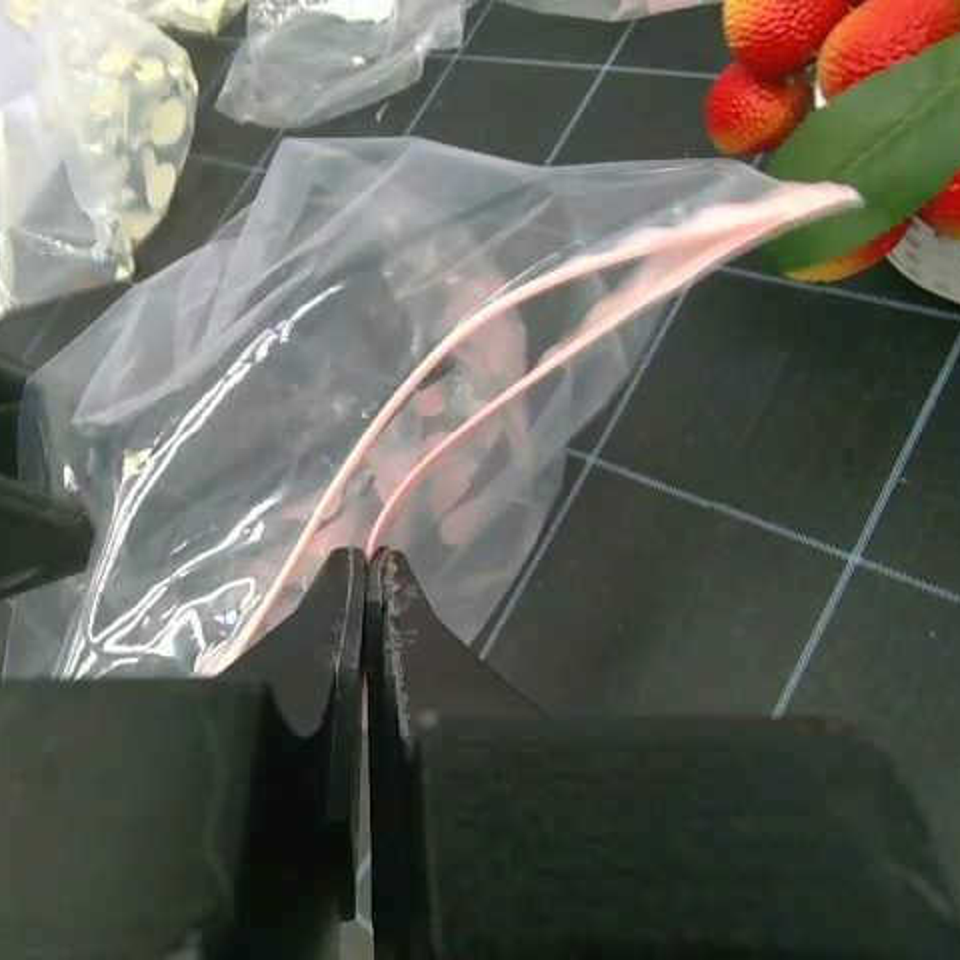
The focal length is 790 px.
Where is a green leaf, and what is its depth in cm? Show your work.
Pixel: (901, 131)
Opposite edges: (857, 84), (928, 200)
Size in the image = sqrt((928 - 857)**2 + (200 - 84)**2) = 136 px
Physical size ~ 3.8 cm
Depth = focal length * physical size / size in the image = 790 * 3.8 / 136 = 22.1 cm
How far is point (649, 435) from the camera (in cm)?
34.1
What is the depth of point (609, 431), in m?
0.350
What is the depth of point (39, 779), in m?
0.032
